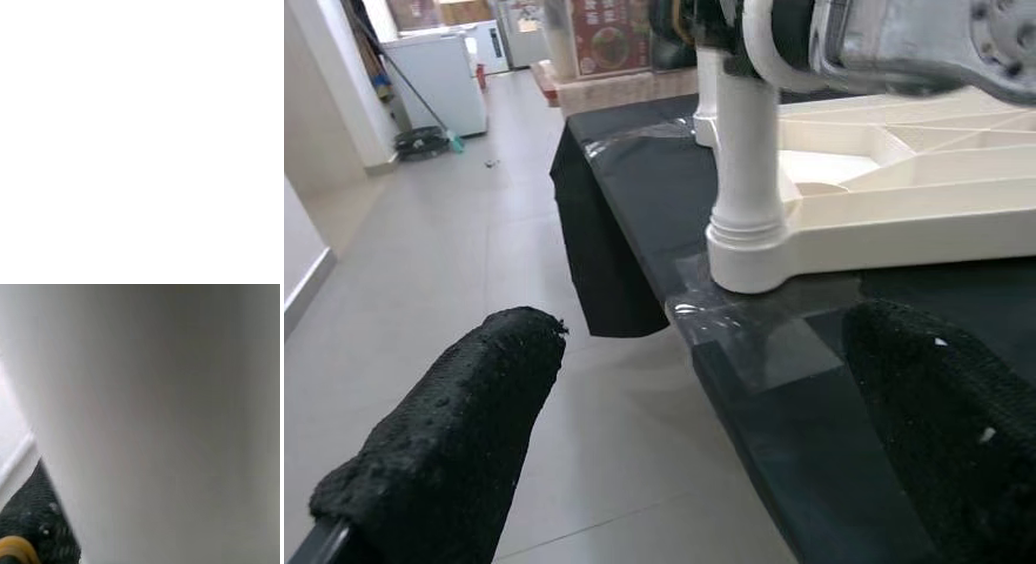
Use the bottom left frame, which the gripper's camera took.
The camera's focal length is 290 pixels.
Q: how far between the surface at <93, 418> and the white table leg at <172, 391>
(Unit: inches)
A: approx. 1.3 inches
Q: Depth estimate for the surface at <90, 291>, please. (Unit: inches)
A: approx. 2.0 inches
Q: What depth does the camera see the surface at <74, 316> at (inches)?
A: approx. 2.6 inches
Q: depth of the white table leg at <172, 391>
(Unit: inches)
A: approx. 2.3 inches
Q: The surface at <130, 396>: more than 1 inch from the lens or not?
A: yes
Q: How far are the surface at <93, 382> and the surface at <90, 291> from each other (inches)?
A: approx. 1.2 inches
